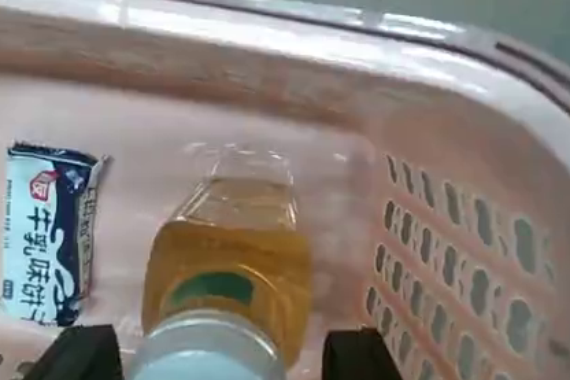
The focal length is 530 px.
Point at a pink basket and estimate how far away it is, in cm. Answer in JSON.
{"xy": [365, 33], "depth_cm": 10.3}
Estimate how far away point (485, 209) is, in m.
0.156
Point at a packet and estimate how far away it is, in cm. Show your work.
Pixel: (50, 232)
Opposite edges: (33, 322), (57, 148)
Span in the image = √((57 - 33)² + (322 - 148)²) = 176 px
Physical span ≈ 8.8 cm
Distance from the camera = focal length × physical span / span in the image = 530 × 8.8 / 176 = 26.5 cm
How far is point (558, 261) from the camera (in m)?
0.122
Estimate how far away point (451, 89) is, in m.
0.103
